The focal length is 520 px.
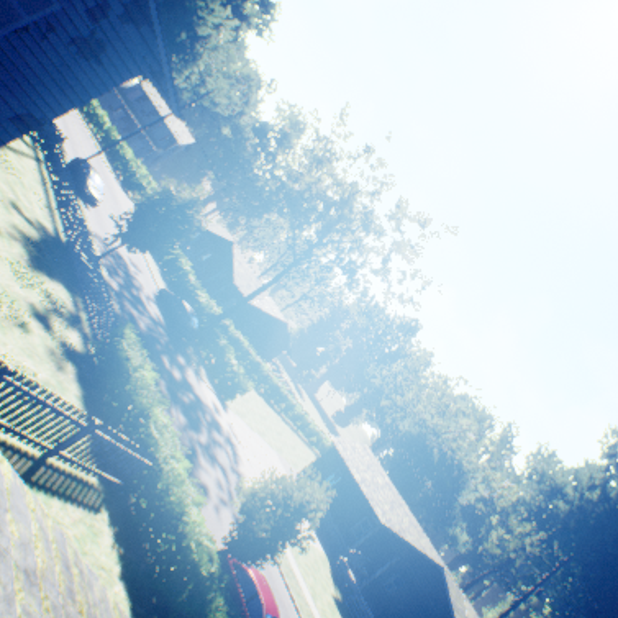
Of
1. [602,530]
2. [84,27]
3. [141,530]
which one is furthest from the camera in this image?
[602,530]

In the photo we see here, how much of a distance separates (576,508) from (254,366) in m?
39.3

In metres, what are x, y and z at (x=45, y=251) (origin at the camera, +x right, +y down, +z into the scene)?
(-11.68, -2.74, 25.78)

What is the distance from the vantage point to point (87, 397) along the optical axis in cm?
2048

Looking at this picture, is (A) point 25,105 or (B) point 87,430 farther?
(B) point 87,430

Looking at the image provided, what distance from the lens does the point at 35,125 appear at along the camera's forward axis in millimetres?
13997

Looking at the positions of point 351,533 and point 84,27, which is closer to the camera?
point 84,27

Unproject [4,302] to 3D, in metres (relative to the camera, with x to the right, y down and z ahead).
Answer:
(-9.77, -0.33, 18.98)

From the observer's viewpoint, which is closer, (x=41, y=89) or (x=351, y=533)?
(x=41, y=89)

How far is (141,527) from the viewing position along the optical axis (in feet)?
57.4

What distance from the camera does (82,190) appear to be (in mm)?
38427

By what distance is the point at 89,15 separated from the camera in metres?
12.9

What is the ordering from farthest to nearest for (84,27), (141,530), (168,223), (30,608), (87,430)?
(168,223) > (141,530) > (87,430) > (84,27) > (30,608)

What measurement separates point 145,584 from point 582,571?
2359 inches

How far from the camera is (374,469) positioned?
166 ft

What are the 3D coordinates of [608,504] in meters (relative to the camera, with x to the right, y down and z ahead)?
(31.71, 20.47, 52.52)

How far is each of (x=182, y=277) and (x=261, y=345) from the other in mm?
20714

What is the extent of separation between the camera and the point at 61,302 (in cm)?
2375

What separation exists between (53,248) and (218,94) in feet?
114

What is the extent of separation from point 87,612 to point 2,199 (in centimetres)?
2493

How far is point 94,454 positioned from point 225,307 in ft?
161

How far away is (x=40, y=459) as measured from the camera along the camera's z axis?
15.5 metres

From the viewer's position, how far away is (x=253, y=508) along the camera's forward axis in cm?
1888
